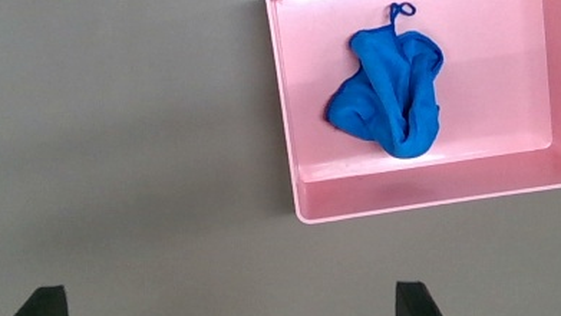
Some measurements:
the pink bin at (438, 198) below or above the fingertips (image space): Above.
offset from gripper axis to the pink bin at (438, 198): Right by 18.8 cm, down by 9.7 cm.
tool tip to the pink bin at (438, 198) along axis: 39.5 cm.
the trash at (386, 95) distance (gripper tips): 43.2 cm.
